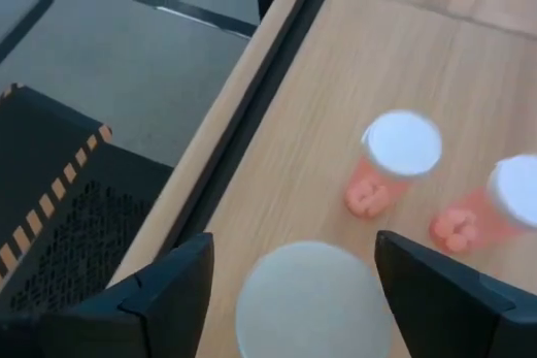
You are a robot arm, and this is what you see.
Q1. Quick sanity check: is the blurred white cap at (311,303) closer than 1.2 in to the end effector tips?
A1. yes

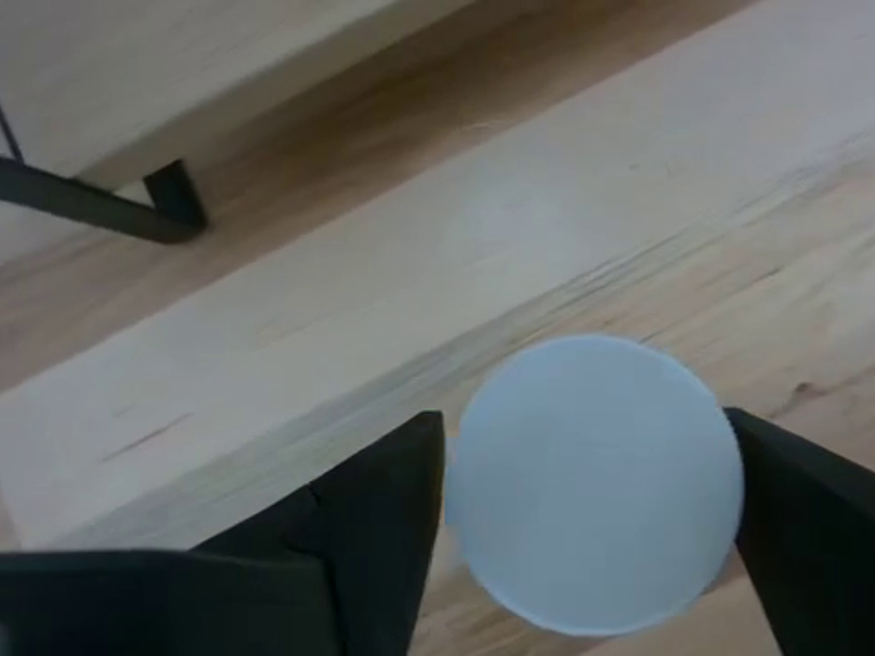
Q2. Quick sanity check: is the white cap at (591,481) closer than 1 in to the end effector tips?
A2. yes

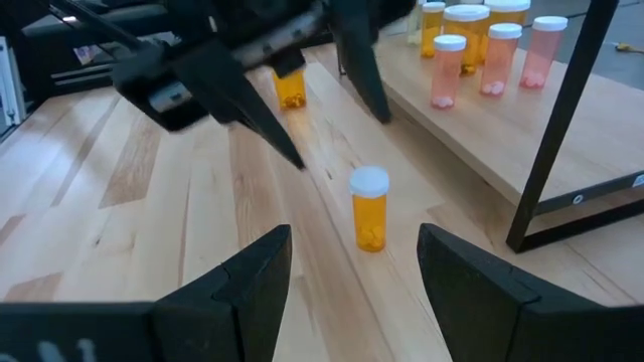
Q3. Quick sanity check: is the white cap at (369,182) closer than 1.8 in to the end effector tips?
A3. no

